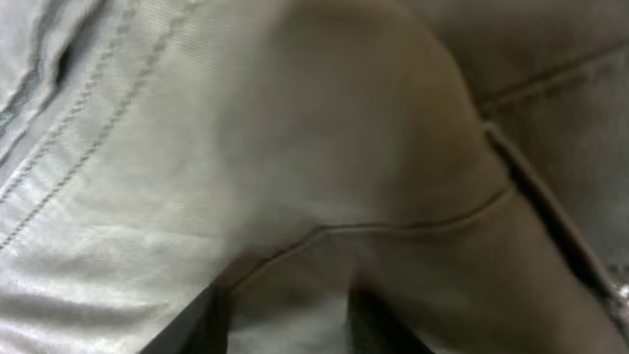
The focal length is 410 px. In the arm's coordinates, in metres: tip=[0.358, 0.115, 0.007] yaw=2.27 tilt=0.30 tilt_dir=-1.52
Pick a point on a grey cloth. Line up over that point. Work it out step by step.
Grey cloth: at (253, 137)
Spot straight below the gripper: (293, 291)
Error right in the image ≈ -0.009 m
Error up in the image ≈ 0.040 m
Image right, in the arm's axes = (cos(yaw), sin(yaw)) = (cos(2.27), sin(2.27)) = (-0.644, 0.765)
Image up, in the arm's axes = (-sin(yaw), cos(yaw)) = (-0.765, -0.644)
Move = error right * image right + error up * image up = -0.009 * (-0.644, 0.765) + 0.040 * (-0.765, -0.644) = (-0.025, -0.033) m
Goal = tip + move = (0.358, 0.115) + (-0.025, -0.033) = (0.333, 0.082) m
Length of the move = sqrt((-0.025)^2 + (-0.033)^2) = 0.041 m
Lined up before the move (within 0.02 m)? 0.041 >= 0.02, so no
